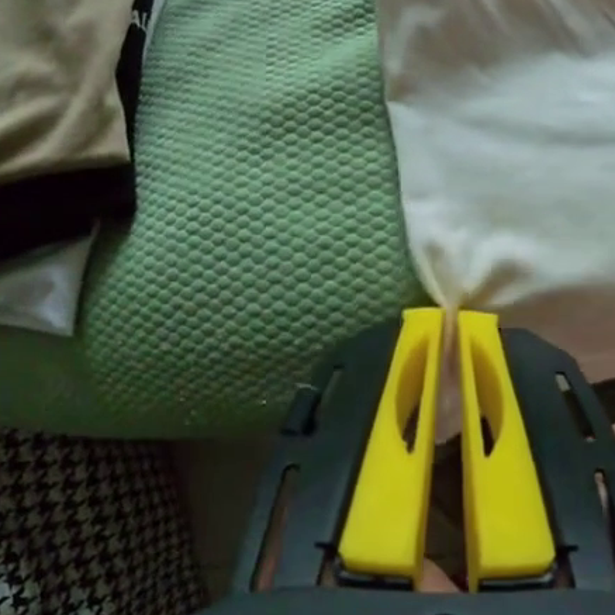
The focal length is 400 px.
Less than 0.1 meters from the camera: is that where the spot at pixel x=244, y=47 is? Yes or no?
No
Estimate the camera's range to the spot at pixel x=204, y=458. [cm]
Roughly 76.5 centimeters from the viewpoint.
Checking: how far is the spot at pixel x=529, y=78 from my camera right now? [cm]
20.2 centimeters from the camera.
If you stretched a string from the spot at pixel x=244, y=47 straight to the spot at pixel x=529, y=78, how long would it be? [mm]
It comes to 196 millimeters.
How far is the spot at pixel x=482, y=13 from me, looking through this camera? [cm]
20.6 centimeters or so.
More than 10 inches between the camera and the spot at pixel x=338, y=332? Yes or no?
No
